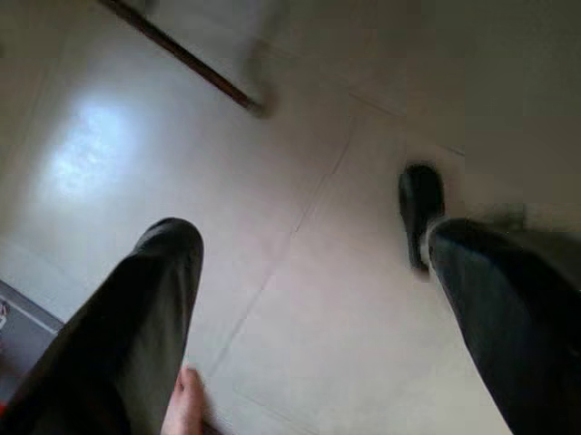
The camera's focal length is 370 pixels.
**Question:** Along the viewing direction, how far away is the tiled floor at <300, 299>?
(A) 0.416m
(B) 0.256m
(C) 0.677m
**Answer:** (C)

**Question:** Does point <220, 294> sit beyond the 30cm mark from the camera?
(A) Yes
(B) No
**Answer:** (A)

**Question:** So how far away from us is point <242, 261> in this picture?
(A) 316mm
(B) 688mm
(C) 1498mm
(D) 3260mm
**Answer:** (B)

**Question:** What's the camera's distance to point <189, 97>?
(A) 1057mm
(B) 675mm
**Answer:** (B)

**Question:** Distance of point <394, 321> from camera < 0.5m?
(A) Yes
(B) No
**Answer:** (B)

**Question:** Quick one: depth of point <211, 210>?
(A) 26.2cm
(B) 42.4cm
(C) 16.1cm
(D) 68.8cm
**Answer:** (D)

